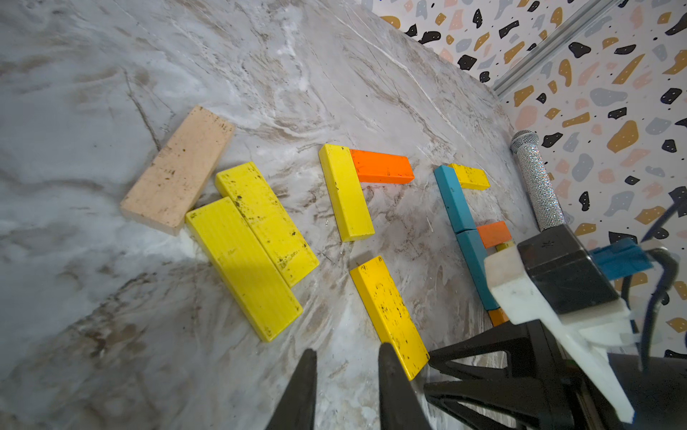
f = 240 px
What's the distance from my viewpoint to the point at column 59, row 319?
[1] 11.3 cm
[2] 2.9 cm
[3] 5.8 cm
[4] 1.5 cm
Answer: 1
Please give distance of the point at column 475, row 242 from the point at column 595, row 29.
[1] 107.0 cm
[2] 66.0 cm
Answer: 2
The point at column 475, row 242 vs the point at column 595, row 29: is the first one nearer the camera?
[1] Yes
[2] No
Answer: 1
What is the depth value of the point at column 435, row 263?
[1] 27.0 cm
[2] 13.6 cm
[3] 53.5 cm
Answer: 1
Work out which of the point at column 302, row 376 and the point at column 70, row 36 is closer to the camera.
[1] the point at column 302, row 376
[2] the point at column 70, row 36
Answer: 1
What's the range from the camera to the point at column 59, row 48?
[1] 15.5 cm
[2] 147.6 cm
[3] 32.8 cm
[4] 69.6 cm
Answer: 1
